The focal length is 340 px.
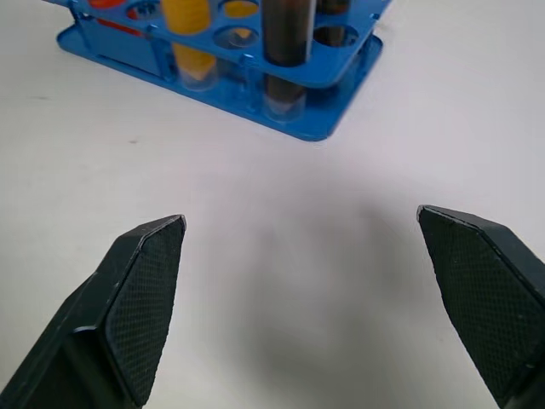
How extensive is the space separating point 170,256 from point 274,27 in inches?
5.57

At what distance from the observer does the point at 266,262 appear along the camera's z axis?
16.6 centimetres

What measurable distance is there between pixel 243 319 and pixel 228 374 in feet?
0.076

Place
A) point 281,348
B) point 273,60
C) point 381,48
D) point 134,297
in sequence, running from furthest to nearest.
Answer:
point 381,48 → point 273,60 → point 281,348 → point 134,297

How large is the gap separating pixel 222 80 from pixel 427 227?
0.194 metres

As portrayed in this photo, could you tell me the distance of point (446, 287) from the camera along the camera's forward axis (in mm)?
86

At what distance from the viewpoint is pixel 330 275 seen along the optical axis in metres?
0.160

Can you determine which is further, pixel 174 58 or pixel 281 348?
pixel 174 58

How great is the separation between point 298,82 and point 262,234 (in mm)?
87

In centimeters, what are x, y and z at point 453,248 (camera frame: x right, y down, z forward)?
(4.6, 1.1, 8.3)

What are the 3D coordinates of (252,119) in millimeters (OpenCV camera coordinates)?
(-11, -57, 229)

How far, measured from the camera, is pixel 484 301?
0.233 feet

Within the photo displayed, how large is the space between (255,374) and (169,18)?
204mm

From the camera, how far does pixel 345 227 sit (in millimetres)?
176

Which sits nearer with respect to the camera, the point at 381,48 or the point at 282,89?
the point at 282,89

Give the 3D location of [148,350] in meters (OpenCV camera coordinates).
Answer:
(-0.026, 0.032, 0.071)

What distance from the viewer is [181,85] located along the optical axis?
0.244 m

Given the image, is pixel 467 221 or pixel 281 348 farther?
pixel 281 348

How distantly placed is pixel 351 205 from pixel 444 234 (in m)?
0.098

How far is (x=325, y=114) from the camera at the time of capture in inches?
8.98

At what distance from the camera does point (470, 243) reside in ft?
0.250

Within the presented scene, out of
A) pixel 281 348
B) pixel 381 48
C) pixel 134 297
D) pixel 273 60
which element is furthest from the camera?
pixel 381 48

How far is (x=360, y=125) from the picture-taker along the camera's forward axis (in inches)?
8.98
